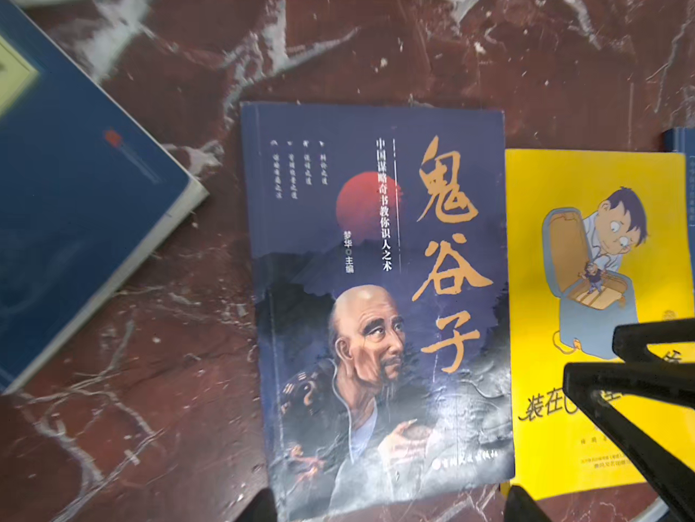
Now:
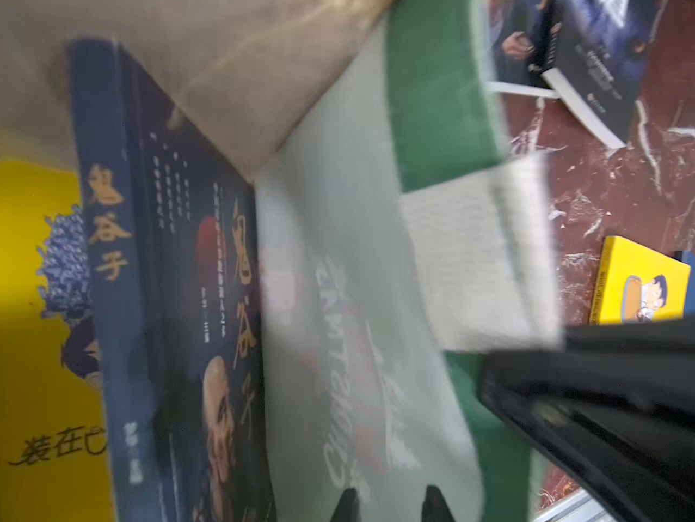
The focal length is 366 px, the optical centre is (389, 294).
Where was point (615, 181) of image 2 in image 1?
[488, 56]
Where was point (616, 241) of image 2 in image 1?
[512, 159]
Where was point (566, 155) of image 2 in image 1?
[361, 44]
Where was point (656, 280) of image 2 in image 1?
[613, 201]
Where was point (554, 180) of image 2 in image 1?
[349, 98]
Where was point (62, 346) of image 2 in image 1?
out of view
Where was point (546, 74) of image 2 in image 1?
out of view
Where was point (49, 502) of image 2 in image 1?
out of view
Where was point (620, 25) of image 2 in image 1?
out of view
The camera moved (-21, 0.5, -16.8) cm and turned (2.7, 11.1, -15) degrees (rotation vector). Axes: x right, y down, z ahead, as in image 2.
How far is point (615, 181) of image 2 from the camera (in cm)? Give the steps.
Match in image 1: (488, 56)
Lens distortion: small, but non-square pixels can throw off triangulation
Depth by eye ≈ 42.4 cm
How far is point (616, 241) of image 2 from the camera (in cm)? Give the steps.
Match in image 1: (512, 159)
Lens distortion: small, but non-square pixels can throw off triangulation
Depth by eye ≈ 41.3 cm
